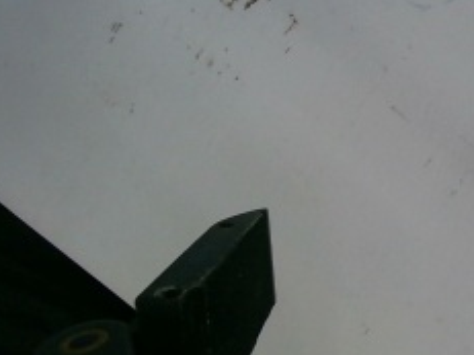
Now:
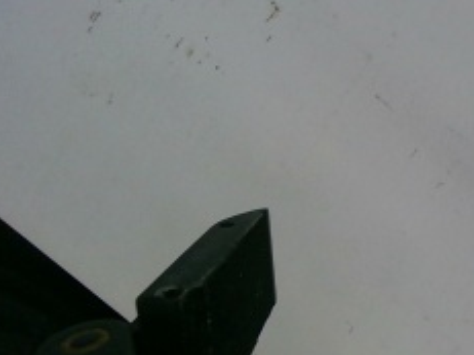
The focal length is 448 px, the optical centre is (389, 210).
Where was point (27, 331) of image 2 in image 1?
[48, 329]
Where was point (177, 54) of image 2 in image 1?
[197, 64]
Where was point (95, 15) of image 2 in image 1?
[116, 26]
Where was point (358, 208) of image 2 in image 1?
[373, 215]
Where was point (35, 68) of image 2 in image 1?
[59, 78]
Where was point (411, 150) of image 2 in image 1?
[425, 160]
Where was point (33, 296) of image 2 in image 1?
[53, 295]
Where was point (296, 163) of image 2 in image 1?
[314, 171]
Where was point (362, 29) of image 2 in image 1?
[378, 42]
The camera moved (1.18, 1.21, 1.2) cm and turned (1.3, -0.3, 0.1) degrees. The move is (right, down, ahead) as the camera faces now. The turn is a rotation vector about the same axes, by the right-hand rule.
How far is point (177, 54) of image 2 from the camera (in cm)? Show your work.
Same point in image 1: (197, 64)
Lens distortion: small
Corrected for the turn = (197, 64) rotated by (-1.3, 0.3, -0.1) degrees = (201, 76)
Disparity in x = 201 − 177 = 24 px
Pixels from centre = 201 − 389 = -188 px
Depth = (focal length × move right − pixels from centre × move ahead) ÷ disparity = (448 × 1.18 − (-188) × 1.2) ÷ 24 = (528.64 − (-225.6)) ÷ 24 = 754.24 ÷ 24 = 31.4 cm
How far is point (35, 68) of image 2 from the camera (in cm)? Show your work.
Same point in image 1: (59, 78)
Lens distortion: small
Corrected for the turn = (59, 78) rotated by (-1.3, 0.3, -0.1) degrees = (64, 90)
Disparity in x = 64 − 35 = 29 px
Pixels from centre = 64 − 389 = -325 px
Depth = (focal length × move right − pixels from centre × move ahead) ÷ disparity = (448 × 1.18 − (-325) × 1.2) ÷ 29 = (528.64 − (-390)) ÷ 29 = 918.64 ÷ 29 = 31.7 cm
